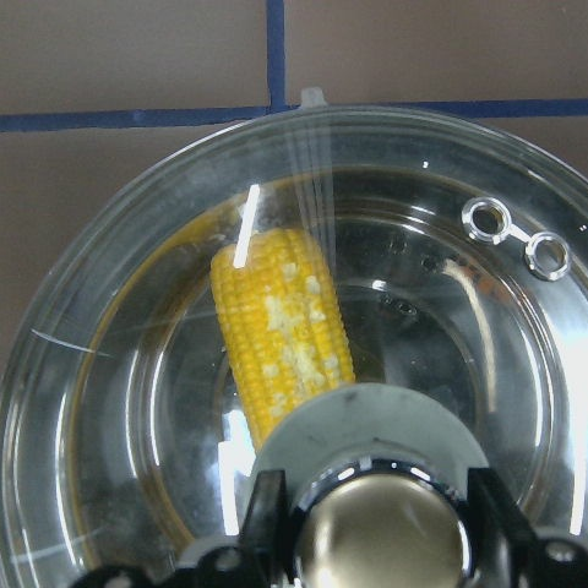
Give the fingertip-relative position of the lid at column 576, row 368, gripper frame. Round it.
9 cm right, 2 cm up and 8 cm forward
